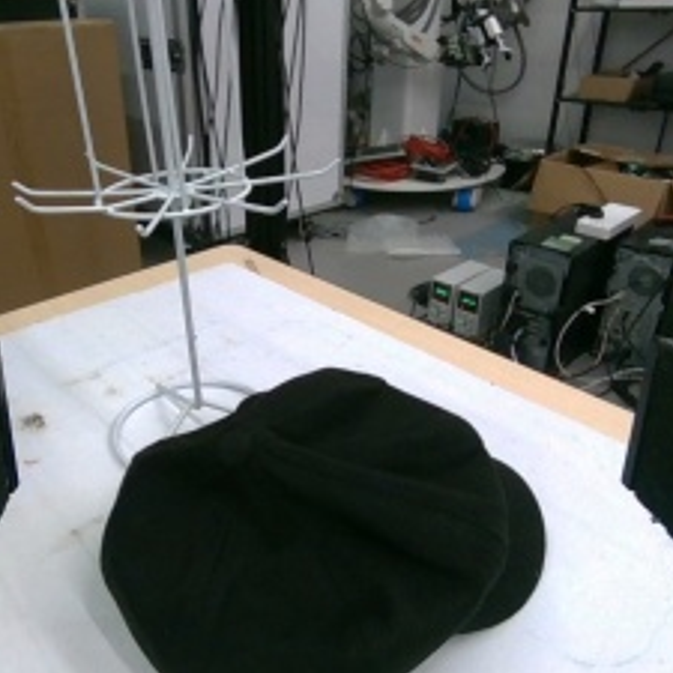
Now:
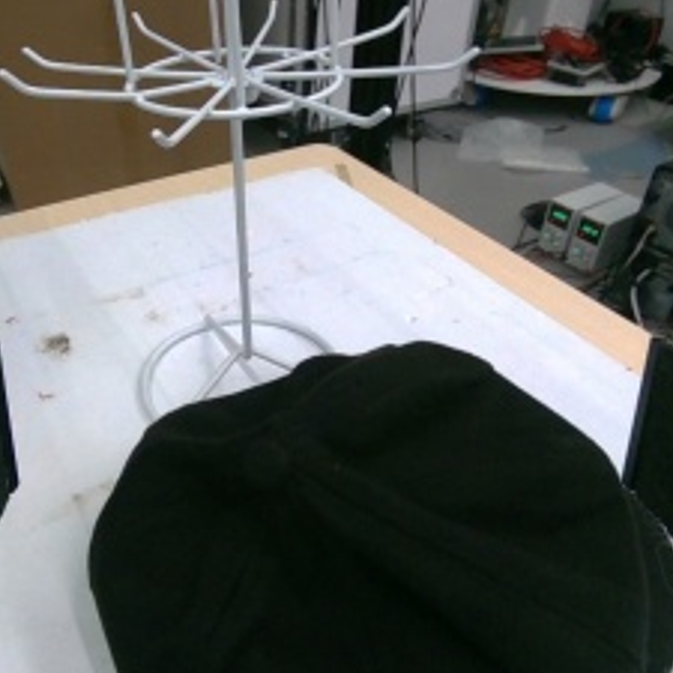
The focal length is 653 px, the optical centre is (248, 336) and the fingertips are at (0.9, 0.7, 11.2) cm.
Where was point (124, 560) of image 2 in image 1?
[130, 551]
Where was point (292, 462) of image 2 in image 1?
[253, 443]
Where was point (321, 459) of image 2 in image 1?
[273, 439]
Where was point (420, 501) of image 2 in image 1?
[346, 460]
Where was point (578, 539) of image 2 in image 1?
[456, 475]
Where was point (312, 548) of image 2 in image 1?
[275, 505]
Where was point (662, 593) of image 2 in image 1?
[515, 503]
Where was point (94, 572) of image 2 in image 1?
[107, 570]
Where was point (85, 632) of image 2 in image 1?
[102, 625]
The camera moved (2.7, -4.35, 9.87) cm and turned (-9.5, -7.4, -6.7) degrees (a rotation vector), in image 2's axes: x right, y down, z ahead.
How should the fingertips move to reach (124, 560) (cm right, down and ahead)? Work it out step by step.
In image 1: (130, 551)
Lens distortion: small
With the camera's turn undone = (130, 551) rotated by (9.5, 7.4, 6.7) degrees = (202, 424)
Shift in y = 424 − 560 = -136 px
Pixels from centre = 424 − 336 = 88 px
Depth = (focal length × move down − pixels from centre × move ahead) / shift = (653 × (-4.35) − 88 × 9.87) / (-136) = (-2840.55 − 868.56) / (-136) = -3709.11 / (-136) = 27.3 cm
Right of the camera = (x − centre x) × depth / focal length = (124 − 248) × 27.3 / 653 = -5.2 cm
Down from the camera = (y − centre y) × depth / focal length = (560 − 336) × 27.3 / 653 = 9.4 cm
Offset = (right, down, depth) − fingertips = (-5.2, 9.4, 27.3) − (0.9, 0.7, 11.2) = (-6.1, 8.7, 16.1) cm
Between the fingers? no
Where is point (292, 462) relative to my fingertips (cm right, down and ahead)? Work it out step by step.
In image 1: (253, 443)
Lens distortion: small
With the camera's turn undone = (253, 443) rotated by (9.5, 7.4, 6.7) degrees = (331, 339)
Shift in y = 339 − 462 = -123 px
Pixels from centre = 339 − 336 = 3 px
Depth = (focal length × move down − pixels from centre × move ahead) / shift = (653 × (-4.35) − 3 × 9.87) / (-123) = (-2840.55 − 29.61) / (-123) = -2870.16 / (-123) = 23.3 cm
Right of the camera = (x − centre x) × depth / focal length = (292 − 248) × 23.3 / 653 = 1.6 cm
Down from the camera = (y − centre y) × depth / focal length = (462 − 336) × 23.3 / 653 = 4.5 cm
Offset = (right, down, depth) − fingertips = (1.6, 4.5, 23.3) − (0.9, 0.7, 11.2) = (0.7, 3.8, 12.1) cm
Between the fingers? no
